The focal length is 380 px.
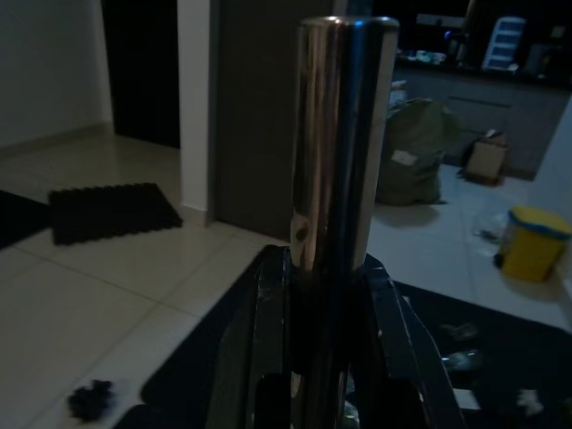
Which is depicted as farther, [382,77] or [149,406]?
[149,406]

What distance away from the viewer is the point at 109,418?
0.93m

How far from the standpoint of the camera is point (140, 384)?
101.7 centimetres

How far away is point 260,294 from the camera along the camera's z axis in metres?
0.08

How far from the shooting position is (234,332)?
78mm

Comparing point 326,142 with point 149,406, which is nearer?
point 326,142

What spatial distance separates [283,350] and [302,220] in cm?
2.6

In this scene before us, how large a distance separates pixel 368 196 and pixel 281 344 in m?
0.03

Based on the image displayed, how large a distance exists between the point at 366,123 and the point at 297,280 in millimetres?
36

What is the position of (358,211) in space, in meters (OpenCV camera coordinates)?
(0.015, -0.001, 0.075)

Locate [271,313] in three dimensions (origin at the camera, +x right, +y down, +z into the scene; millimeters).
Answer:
(-3, 20, 75)

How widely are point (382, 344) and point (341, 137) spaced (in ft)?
0.13

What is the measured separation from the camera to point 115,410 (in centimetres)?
95.1

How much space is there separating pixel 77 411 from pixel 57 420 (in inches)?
2.29

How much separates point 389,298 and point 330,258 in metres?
0.02

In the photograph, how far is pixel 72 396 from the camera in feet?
3.04

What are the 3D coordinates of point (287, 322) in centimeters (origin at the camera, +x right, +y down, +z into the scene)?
(0.0, 2.1, 7.4)

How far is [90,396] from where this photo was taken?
3.031 ft

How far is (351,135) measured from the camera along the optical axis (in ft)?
0.23

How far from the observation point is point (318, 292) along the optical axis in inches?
3.17
